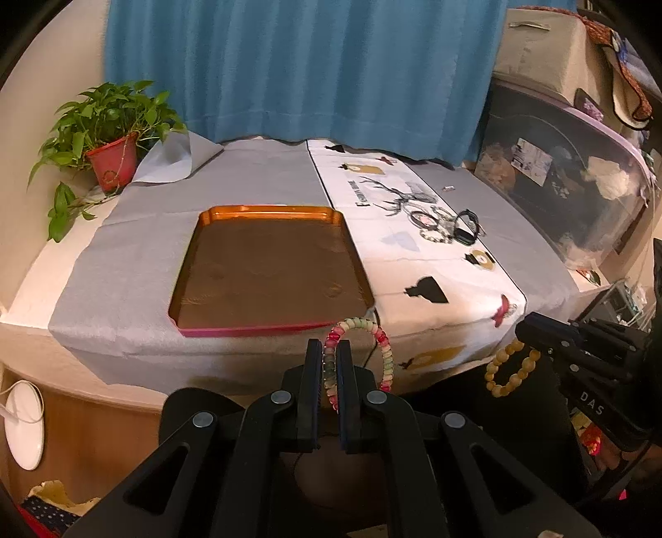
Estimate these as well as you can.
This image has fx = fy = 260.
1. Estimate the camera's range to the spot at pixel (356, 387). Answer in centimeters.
8.3 cm
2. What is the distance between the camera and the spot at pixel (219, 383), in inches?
13.0 in
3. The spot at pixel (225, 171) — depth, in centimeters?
55.4 cm
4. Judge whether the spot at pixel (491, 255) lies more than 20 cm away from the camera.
yes
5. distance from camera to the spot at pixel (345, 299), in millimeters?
327 mm
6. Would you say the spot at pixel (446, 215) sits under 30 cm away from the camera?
no
